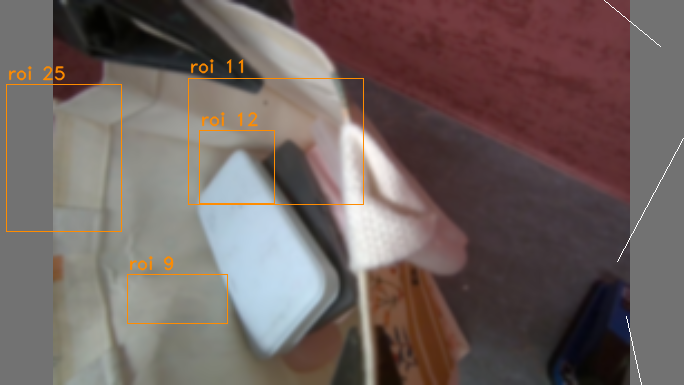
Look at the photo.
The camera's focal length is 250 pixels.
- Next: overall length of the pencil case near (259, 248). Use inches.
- 7.7 inches.
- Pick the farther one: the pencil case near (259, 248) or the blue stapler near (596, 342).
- The blue stapler.
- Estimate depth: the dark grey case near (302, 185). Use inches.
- 10.5 inches.
